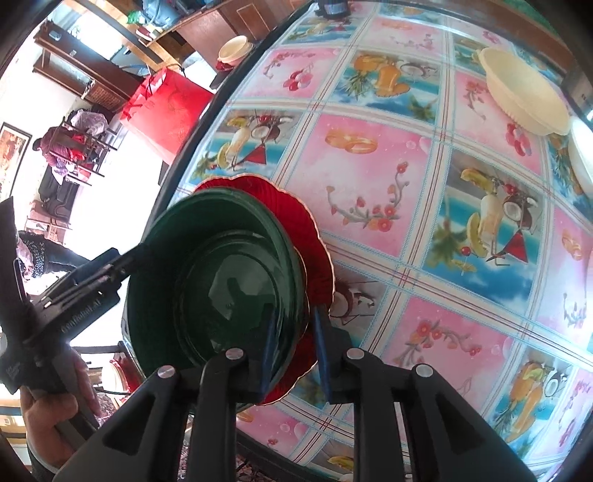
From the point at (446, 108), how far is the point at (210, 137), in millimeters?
302
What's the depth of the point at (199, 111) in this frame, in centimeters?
50.8
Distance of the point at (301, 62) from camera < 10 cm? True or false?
false
